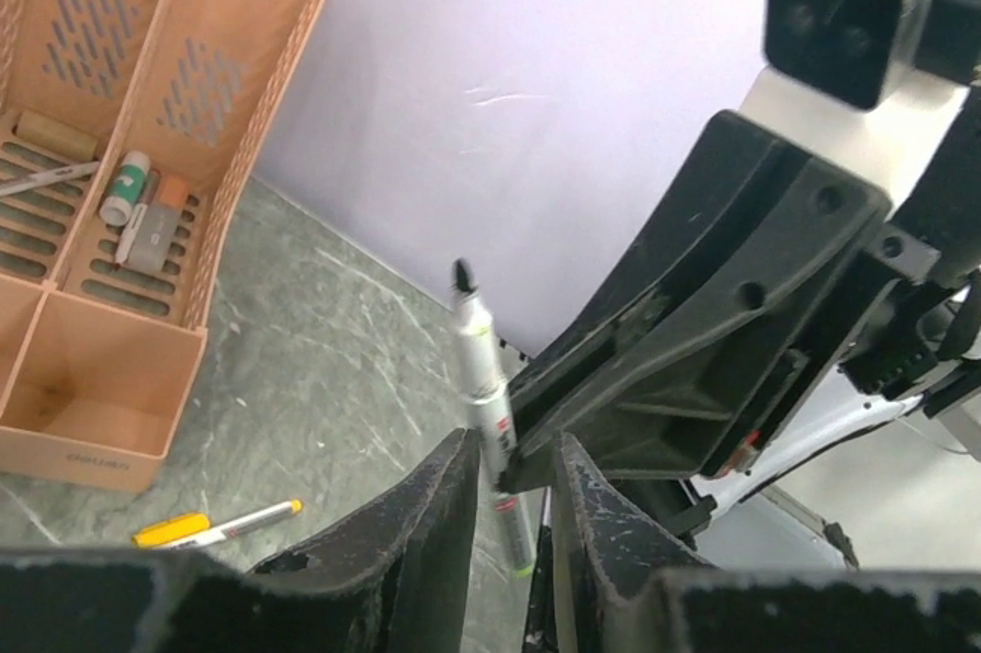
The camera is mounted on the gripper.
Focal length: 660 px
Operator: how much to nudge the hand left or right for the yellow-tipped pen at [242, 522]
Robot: Left by 191 millimetres.
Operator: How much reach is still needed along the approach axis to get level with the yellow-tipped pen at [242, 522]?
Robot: 108 millimetres.
